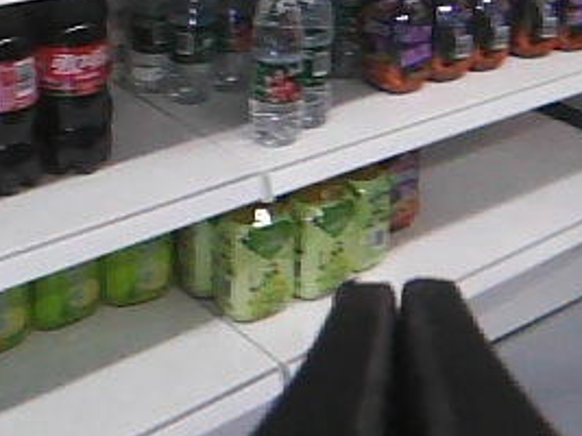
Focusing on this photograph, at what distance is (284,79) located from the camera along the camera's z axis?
1.294 m

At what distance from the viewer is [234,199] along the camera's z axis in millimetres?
1271

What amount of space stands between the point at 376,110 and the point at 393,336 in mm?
1343

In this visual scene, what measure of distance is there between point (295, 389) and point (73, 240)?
42.58 inches

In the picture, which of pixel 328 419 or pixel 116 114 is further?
pixel 116 114

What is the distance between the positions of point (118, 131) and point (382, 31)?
1.225 ft

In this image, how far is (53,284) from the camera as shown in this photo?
54.41 inches

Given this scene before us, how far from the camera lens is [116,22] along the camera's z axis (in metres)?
1.454

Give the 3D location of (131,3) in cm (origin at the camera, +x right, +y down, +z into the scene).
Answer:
(-21.1, -28.5, 143.7)

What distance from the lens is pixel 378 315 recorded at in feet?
0.352

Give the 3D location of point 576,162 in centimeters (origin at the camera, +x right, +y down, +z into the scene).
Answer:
(50.4, -9.6, 188.3)

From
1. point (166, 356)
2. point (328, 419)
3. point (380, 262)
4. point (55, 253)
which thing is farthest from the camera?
point (380, 262)

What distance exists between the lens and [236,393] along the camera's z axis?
4.389ft

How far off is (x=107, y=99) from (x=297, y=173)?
23.8 cm

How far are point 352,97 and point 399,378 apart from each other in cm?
138.5

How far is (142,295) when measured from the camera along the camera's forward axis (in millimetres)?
1465

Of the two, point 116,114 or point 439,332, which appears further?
point 116,114

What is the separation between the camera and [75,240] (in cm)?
115.4

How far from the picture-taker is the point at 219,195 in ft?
4.110

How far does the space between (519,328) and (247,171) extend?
0.642 metres

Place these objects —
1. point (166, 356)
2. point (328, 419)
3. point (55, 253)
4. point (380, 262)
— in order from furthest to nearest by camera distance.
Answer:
point (380, 262), point (166, 356), point (55, 253), point (328, 419)

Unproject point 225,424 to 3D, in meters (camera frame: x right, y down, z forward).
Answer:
(-0.075, 0.240, 1.330)

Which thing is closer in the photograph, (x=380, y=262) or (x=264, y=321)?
(x=264, y=321)
